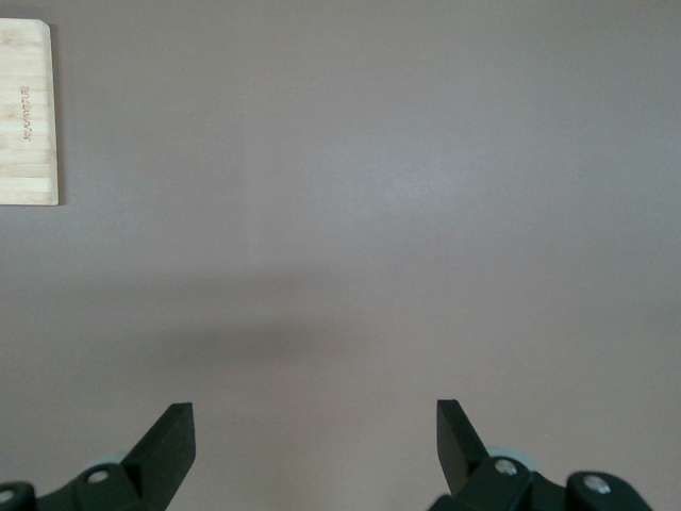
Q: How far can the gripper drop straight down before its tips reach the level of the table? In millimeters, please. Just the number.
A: 415
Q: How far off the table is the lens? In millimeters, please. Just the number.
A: 574
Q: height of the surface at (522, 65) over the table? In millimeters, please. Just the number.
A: 0
